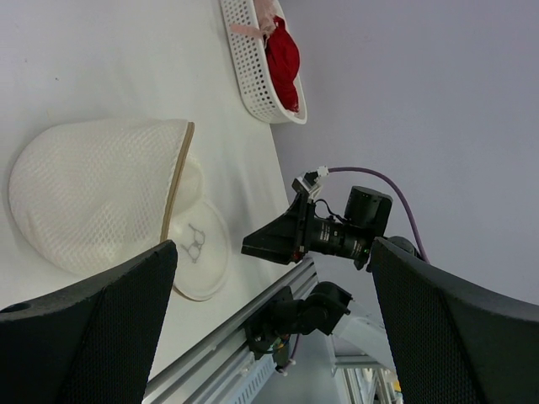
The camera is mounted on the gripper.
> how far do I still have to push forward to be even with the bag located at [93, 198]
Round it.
~11 centimeters
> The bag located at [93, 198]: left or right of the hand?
Left
